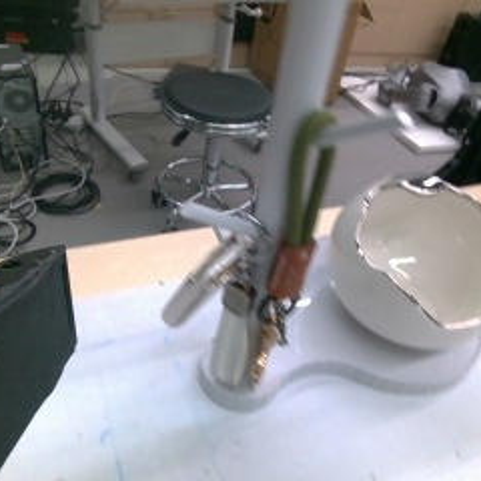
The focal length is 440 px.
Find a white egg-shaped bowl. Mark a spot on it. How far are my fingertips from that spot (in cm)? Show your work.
Where the fingertips would meet: pixel (273, 269), depth ≈ 11.4 cm
White egg-shaped bowl: pixel (417, 241), depth ≈ 36.3 cm
Forward = object depth - fingertip depth = 36.3 - 11.4 = 24.9 cm
Right of the fingertips ≈ 14.2 cm
Down from the fingertips ≈ -0.7 cm
Straight-line distance = sqrt(forward^2 + right^2 + down^2) = sqrt(24.9^2 + 14.2^2 + (-0.7)^2) = 28.7 cm
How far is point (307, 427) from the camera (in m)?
0.29
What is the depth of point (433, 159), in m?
2.07
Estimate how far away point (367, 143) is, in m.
2.10
